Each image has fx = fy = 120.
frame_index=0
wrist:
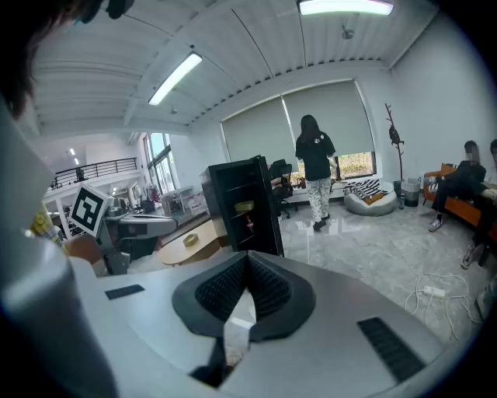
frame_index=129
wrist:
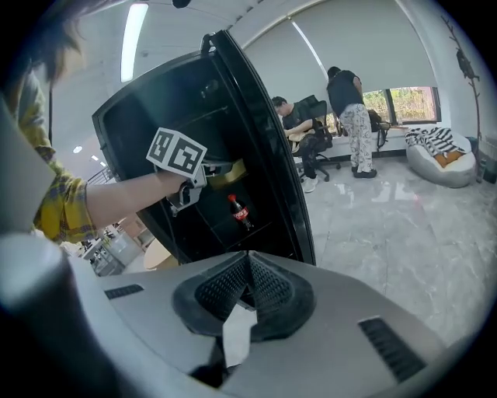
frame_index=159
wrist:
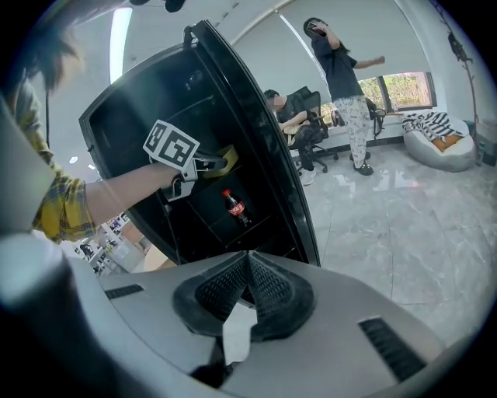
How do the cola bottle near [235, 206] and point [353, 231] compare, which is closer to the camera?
The cola bottle near [235, 206].
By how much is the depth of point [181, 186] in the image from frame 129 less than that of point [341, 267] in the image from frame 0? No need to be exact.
0.6 m.
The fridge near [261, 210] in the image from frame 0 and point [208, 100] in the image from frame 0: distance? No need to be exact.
About 3.1 m.
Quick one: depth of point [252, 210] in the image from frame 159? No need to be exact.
About 0.5 m.
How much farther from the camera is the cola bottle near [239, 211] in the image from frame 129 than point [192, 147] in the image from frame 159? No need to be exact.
0.2 m.
